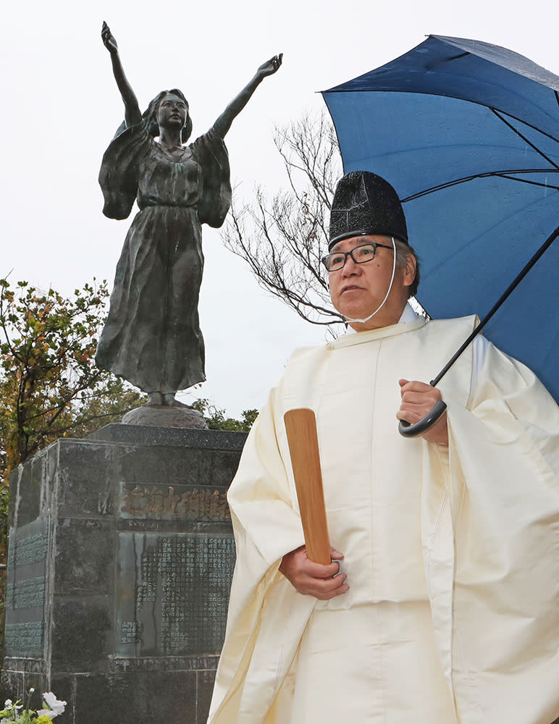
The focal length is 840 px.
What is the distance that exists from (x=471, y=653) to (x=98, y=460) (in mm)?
2750

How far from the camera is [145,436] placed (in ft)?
15.3

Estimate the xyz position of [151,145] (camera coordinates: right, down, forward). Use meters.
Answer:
(-0.81, -1.38, 5.38)

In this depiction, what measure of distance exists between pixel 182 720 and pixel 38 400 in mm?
8077

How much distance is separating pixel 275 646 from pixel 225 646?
19cm

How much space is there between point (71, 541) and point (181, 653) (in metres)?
0.81

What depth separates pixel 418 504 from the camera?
241cm

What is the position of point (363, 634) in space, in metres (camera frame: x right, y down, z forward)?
(0.23, 0.75, 2.30)

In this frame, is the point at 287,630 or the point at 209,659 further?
the point at 209,659

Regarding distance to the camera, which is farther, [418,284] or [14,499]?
[14,499]

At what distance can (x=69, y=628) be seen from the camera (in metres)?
4.16

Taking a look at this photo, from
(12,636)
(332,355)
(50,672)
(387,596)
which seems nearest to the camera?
(387,596)

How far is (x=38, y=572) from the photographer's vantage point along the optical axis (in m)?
4.48

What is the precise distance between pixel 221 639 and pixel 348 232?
262 centimetres

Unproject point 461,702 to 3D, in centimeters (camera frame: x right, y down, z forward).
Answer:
(46, 86, 212)

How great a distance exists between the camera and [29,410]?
446 inches

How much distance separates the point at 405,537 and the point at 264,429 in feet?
2.18

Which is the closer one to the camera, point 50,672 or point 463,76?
point 463,76

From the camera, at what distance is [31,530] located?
473 centimetres

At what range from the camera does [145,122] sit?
17.8 ft

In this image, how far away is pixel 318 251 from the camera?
13555 mm

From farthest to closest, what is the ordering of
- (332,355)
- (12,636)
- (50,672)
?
(12,636) > (50,672) > (332,355)

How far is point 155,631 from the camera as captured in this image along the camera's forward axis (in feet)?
14.1
